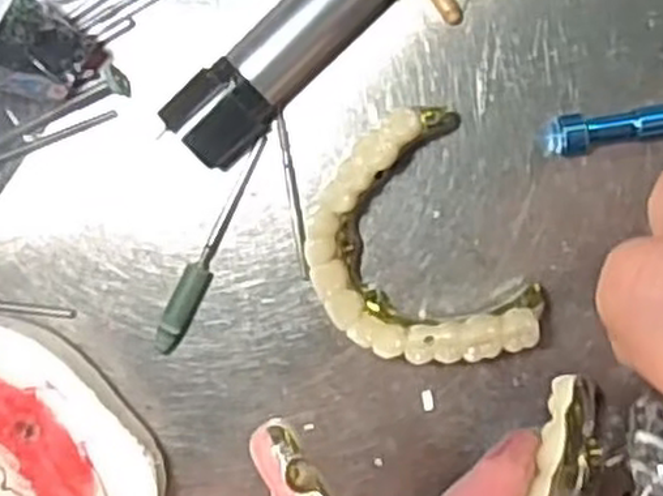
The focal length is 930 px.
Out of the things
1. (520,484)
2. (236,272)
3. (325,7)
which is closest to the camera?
(520,484)

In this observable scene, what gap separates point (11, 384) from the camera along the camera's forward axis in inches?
8.44

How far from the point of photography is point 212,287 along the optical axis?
9.07 inches

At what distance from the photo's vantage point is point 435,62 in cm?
22.2

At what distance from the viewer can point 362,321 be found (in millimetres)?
216

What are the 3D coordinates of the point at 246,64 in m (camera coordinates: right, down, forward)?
(-0.019, -0.041, 0.208)

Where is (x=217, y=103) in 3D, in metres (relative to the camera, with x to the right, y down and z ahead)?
(-0.026, -0.033, 0.209)

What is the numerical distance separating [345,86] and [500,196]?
0.046 m

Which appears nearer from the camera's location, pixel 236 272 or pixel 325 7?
pixel 325 7

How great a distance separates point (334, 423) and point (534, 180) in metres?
0.077

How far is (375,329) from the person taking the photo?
0.708 ft

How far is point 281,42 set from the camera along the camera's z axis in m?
0.209

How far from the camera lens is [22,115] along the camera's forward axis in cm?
22.5

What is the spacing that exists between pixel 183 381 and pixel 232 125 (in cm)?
6.7

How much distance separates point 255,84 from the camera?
8.23 inches

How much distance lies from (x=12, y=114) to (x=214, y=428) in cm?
9.2

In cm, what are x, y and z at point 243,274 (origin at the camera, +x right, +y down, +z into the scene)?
(-2.2, 0.7, 22.9)

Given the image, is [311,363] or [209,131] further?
[311,363]

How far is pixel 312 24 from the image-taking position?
8.23 inches

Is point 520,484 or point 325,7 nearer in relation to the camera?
point 520,484

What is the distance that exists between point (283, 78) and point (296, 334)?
2.50 inches

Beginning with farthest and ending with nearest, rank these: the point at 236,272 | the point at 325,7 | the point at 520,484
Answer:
the point at 236,272
the point at 325,7
the point at 520,484

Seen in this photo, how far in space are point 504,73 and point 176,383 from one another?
11.1cm
